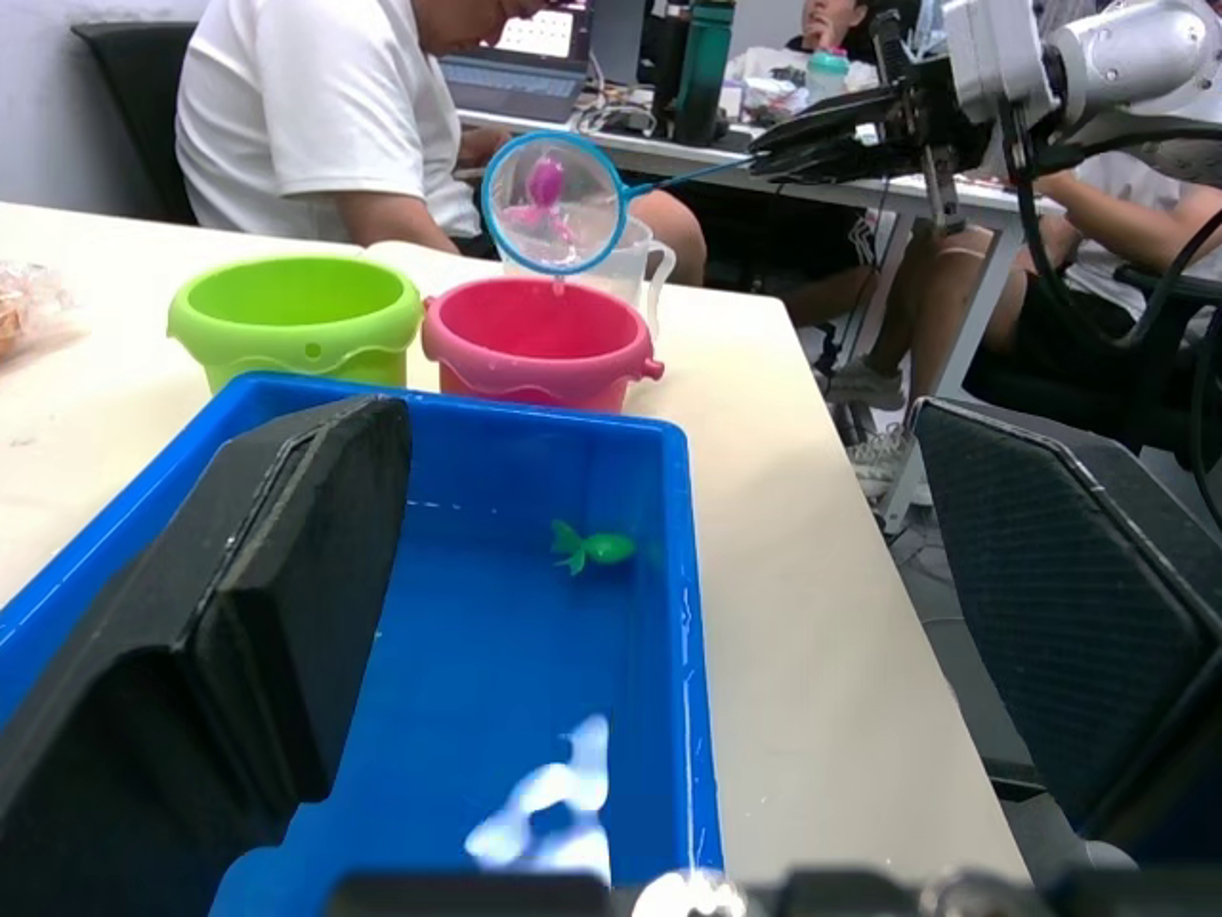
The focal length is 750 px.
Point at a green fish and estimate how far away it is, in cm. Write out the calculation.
Position in the image: (604, 549)
Edges: (555, 544), (625, 561)
Apparent span = √((625 - 555)² + (561 - 544)²) = 72 px
True span ≈ 3.3 cm
Depth = focal length · true span / apparent span = 750 · 3.3 / 72 = 34.4 cm
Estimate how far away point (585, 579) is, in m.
0.331
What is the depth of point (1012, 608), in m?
0.076
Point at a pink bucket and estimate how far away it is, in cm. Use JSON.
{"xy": [510, 339], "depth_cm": 43.0}
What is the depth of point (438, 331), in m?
0.366
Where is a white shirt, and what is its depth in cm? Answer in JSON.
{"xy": [308, 96], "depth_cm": 83.8}
